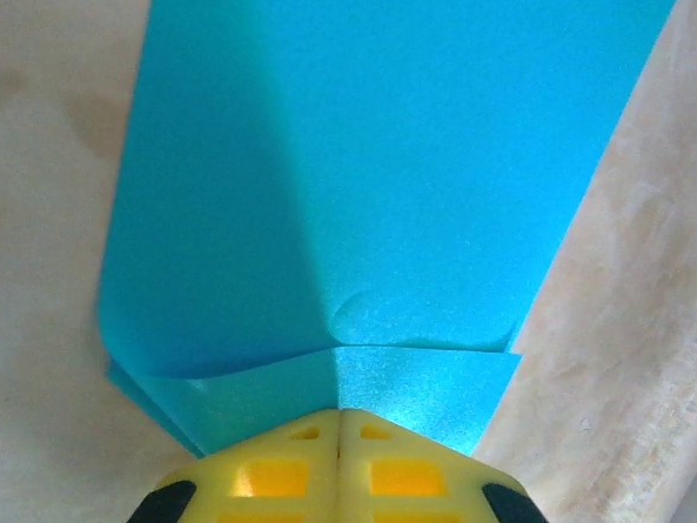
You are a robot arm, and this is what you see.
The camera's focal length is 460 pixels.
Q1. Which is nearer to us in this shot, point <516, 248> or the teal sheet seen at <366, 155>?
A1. It's the teal sheet seen at <366, 155>.

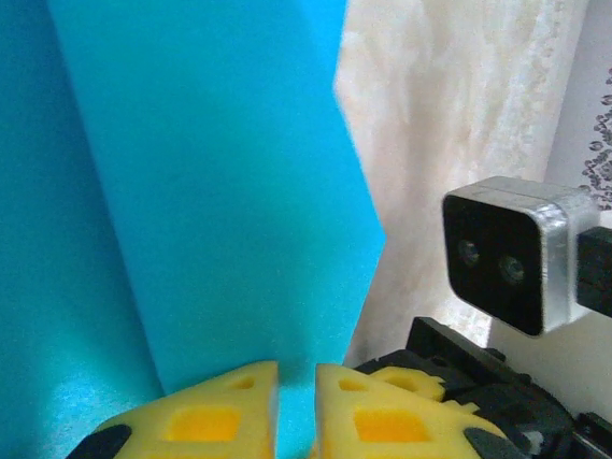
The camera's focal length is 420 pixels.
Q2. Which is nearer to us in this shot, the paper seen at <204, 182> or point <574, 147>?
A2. It's the paper seen at <204, 182>.

